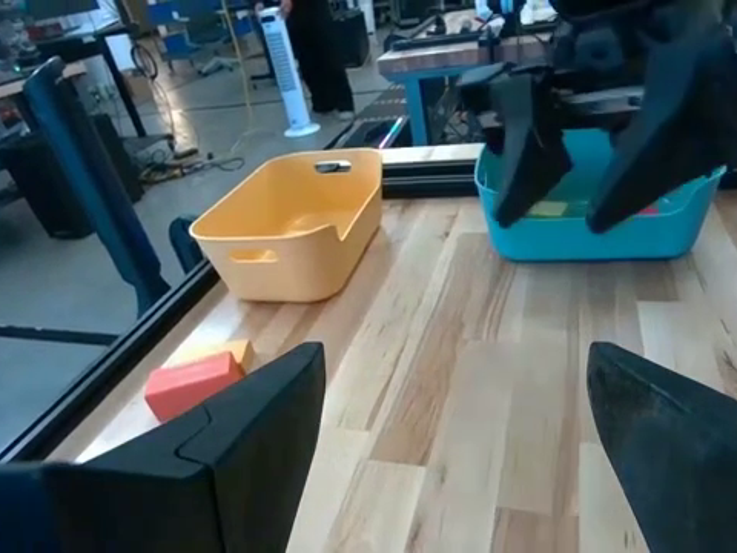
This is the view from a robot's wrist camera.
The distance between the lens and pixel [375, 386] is 37 cm.
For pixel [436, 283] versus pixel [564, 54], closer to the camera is pixel [564, 54].
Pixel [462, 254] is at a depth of 49 cm.
